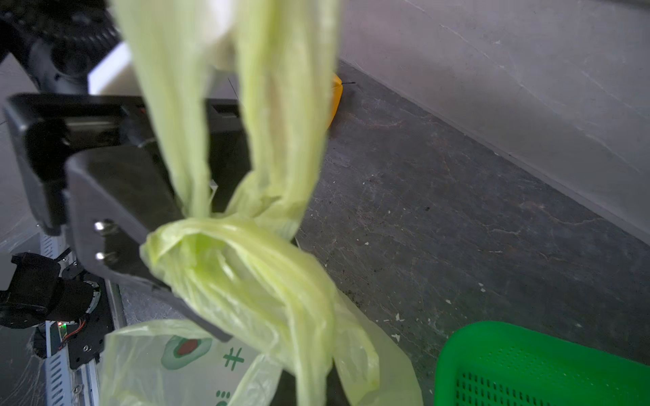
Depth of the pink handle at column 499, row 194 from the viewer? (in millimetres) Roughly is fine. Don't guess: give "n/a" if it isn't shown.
n/a
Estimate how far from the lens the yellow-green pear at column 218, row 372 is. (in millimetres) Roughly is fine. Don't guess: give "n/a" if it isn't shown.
n/a
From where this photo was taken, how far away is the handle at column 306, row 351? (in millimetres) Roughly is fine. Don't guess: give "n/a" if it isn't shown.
73 mm
